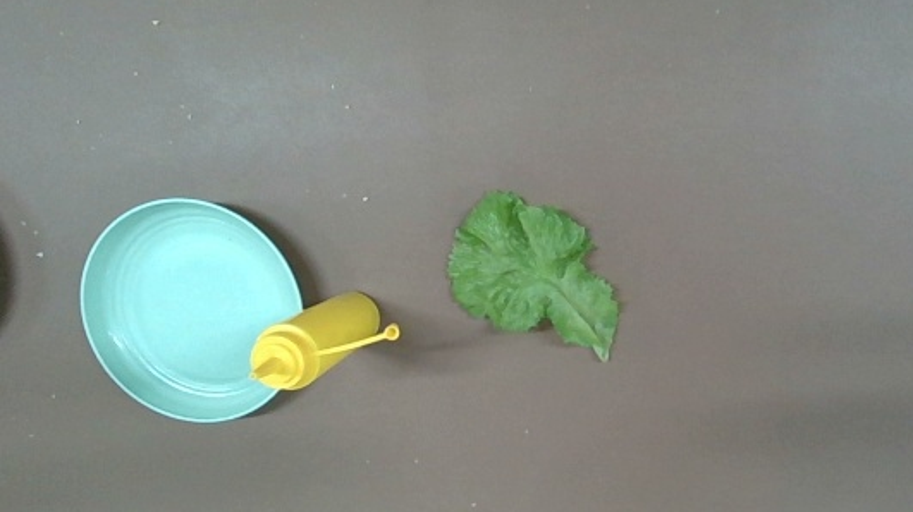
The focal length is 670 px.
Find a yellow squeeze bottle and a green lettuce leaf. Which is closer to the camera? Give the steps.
Yellow squeeze bottle: at (296, 351), depth ≈ 44.0 cm
Green lettuce leaf: at (518, 270), depth ≈ 56.4 cm
Comparison: 44.0 < 56.4
Closer: yellow squeeze bottle
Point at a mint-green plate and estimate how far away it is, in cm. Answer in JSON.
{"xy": [184, 282], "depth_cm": 58.8}
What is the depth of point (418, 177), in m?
0.564
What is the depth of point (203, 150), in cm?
56.9
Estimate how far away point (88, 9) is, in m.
0.550
